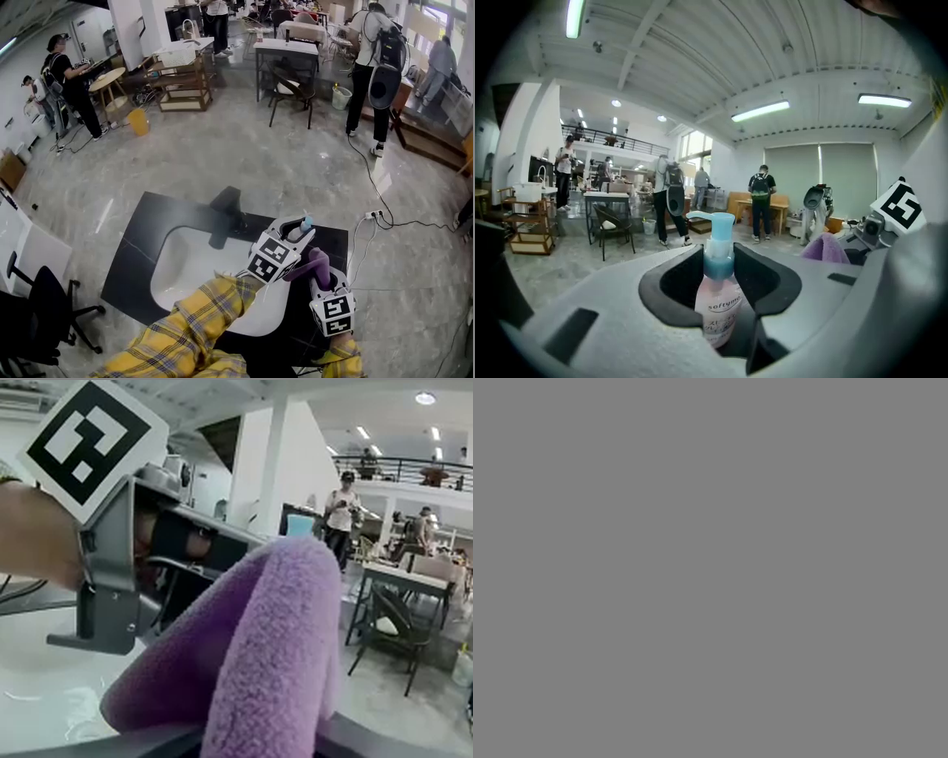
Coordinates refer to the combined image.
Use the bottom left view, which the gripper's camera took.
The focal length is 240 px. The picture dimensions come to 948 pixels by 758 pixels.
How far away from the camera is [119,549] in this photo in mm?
114

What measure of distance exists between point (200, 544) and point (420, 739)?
1.627m

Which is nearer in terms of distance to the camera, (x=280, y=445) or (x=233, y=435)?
(x=280, y=445)

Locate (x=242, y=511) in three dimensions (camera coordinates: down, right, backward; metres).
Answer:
(-0.925, 0.100, -3.948)

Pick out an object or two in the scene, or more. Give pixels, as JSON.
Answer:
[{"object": "fuzzy purple cloth", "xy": [255, 728]}]

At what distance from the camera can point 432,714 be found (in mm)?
1137

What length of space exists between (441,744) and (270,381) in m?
4.043

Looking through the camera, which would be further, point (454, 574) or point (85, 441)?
point (454, 574)

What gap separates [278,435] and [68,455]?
3221 millimetres

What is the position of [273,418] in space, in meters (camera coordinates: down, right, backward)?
(-1.932, 0.450, -2.871)

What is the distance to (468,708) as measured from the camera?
113.6 centimetres

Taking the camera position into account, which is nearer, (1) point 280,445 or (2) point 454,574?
(2) point 454,574

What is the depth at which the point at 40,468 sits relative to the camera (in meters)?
0.104

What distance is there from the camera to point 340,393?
2.341 metres

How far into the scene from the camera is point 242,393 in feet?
10.572

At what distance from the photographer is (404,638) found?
1.333 metres

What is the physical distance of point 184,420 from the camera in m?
4.272
